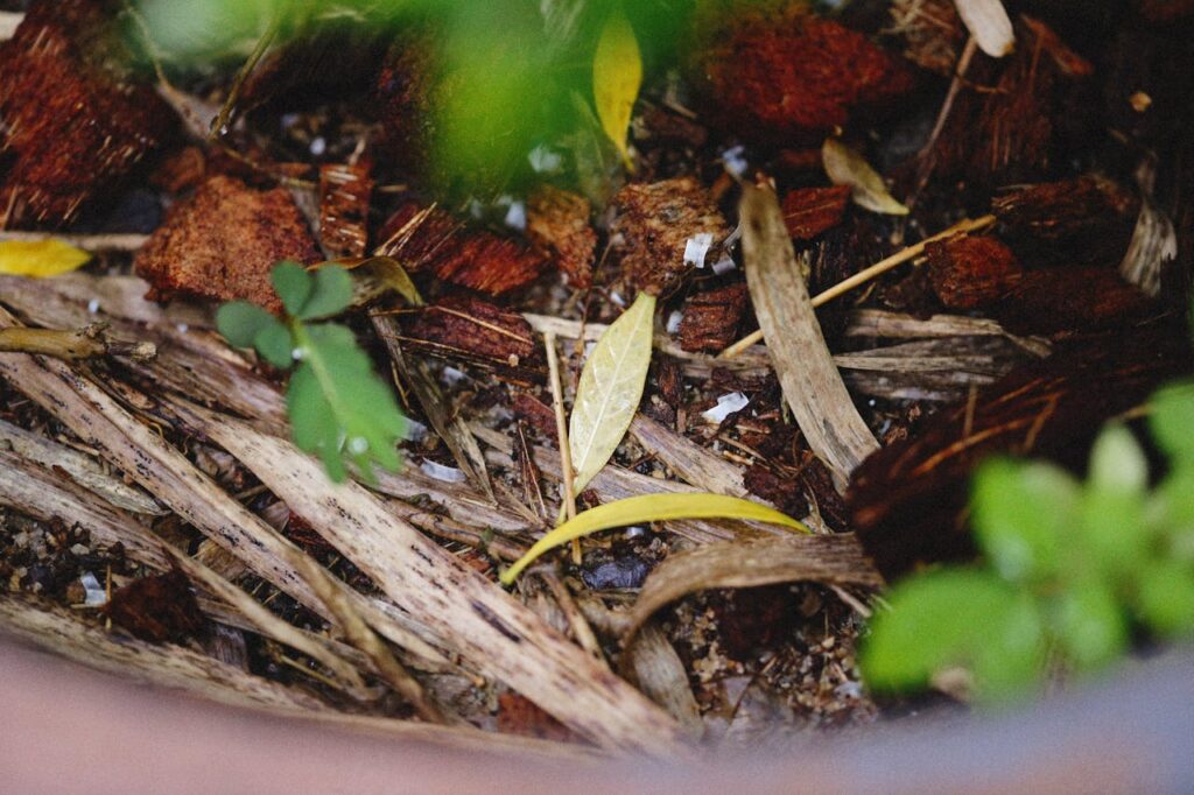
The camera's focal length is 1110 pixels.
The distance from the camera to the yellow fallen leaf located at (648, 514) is 23 cm.
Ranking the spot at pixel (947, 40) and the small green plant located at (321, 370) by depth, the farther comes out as the spot at pixel (947, 40).
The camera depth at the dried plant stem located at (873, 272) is 26 cm.
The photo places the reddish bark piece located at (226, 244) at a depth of 26 cm.
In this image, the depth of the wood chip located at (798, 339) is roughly 25 cm.
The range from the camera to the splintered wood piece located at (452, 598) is 23 cm.
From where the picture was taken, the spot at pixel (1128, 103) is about 25 cm away.
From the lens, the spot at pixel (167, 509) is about 24 cm away.
